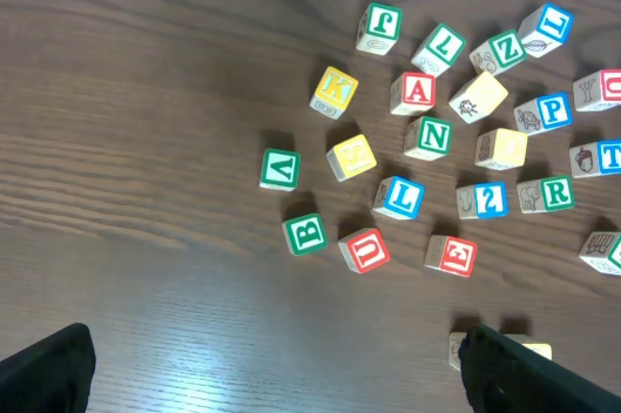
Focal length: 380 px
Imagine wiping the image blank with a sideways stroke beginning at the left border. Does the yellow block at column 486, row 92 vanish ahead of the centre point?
no

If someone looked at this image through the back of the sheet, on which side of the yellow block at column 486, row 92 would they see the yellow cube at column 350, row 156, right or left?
right

